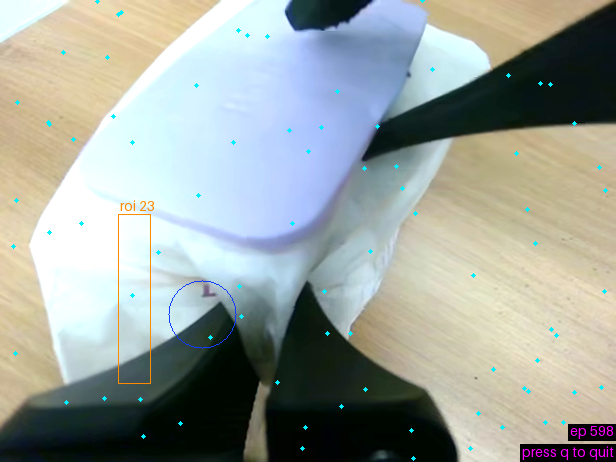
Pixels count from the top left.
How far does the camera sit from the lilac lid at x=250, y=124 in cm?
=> 10.7 cm
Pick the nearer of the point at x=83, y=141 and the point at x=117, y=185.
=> the point at x=117, y=185
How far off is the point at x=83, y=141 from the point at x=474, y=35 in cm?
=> 26.6 cm
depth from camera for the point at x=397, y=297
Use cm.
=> 17.3 cm
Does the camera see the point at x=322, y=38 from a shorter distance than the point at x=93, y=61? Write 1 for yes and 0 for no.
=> 1
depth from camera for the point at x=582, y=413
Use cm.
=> 15.8 cm
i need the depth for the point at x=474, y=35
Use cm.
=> 26.9 cm
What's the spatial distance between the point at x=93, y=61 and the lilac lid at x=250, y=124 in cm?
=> 17.0 cm
